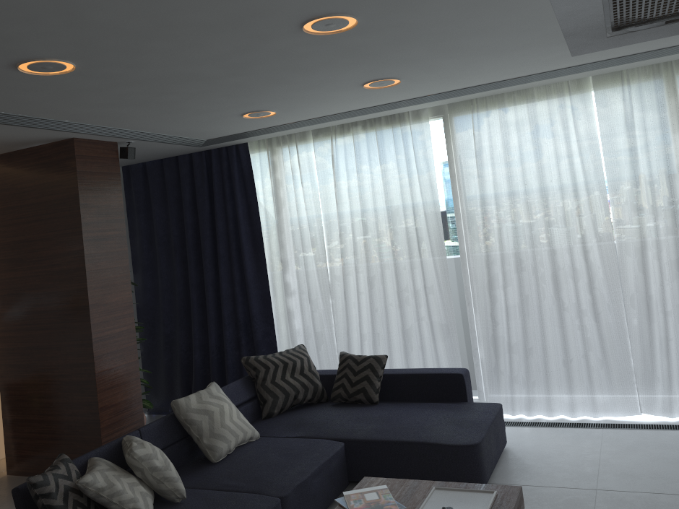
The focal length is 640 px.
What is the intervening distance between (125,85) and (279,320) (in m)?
3.14

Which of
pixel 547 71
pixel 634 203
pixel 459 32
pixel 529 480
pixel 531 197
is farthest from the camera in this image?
pixel 531 197

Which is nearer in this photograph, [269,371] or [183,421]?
[183,421]

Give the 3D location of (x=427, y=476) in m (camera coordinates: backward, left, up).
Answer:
(-4.01, -0.53, -1.33)

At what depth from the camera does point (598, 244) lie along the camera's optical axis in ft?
15.8

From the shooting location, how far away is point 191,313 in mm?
6341

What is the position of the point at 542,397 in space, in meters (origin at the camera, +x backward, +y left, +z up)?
(-5.12, -1.58, -1.10)

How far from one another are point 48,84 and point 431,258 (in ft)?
10.9

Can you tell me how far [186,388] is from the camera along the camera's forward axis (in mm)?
6498

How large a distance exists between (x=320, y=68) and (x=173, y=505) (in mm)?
2460

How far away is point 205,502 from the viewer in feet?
11.3

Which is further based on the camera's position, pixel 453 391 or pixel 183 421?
pixel 453 391

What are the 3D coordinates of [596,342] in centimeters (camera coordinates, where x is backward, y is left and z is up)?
(-492, -193, -66)

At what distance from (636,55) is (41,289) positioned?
4627 millimetres

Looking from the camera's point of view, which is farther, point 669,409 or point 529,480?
point 669,409

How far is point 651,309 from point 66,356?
433cm

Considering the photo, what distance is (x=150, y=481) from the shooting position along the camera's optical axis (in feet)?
11.2

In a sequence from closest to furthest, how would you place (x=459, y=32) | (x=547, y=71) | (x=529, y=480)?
(x=459, y=32) → (x=529, y=480) → (x=547, y=71)

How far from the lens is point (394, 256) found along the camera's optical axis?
551 cm

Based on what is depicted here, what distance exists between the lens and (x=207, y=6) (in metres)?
2.39

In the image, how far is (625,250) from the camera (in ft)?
15.6

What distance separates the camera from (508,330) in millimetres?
5149

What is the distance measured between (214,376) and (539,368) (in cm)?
301
